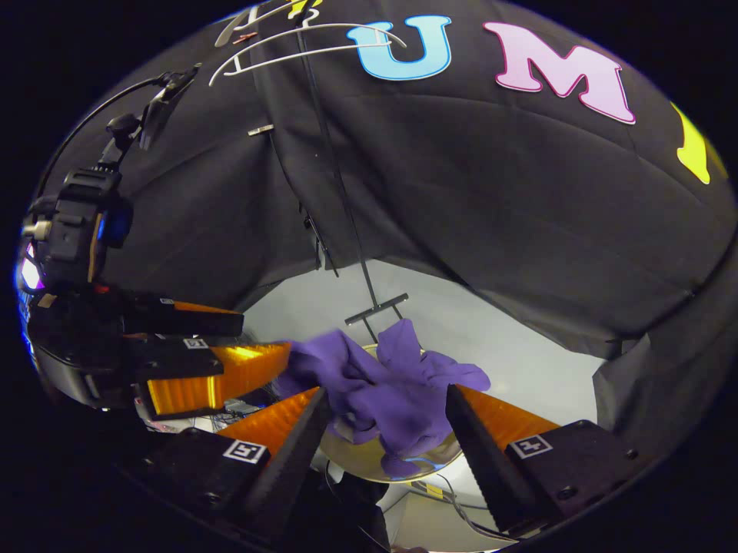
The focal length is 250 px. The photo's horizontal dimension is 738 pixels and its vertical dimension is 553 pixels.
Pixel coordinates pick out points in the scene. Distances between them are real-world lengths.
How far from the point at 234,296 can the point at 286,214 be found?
63.5cm

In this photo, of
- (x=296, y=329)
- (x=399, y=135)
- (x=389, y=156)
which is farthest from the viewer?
(x=296, y=329)

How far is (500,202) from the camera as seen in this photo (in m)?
0.594

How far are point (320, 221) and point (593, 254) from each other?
1070 millimetres

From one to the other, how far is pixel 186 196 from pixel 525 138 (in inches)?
47.01

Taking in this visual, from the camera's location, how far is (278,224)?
108.6 cm

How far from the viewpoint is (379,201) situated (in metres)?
0.876

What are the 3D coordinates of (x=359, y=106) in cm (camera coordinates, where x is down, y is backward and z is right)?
(-59.9, -59.2, -4.0)

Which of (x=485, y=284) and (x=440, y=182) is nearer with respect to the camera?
(x=440, y=182)

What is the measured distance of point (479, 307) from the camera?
927 mm

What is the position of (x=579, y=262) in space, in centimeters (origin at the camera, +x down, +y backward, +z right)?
(-5.4, -53.2, 61.8)

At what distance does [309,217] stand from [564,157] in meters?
1.005

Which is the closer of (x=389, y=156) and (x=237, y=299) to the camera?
(x=389, y=156)

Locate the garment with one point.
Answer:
[390, 385]

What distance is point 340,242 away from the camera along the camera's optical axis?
117.2 centimetres

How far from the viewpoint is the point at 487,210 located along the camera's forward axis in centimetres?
64.2

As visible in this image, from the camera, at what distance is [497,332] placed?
33.56 inches

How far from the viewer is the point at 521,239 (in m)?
0.631
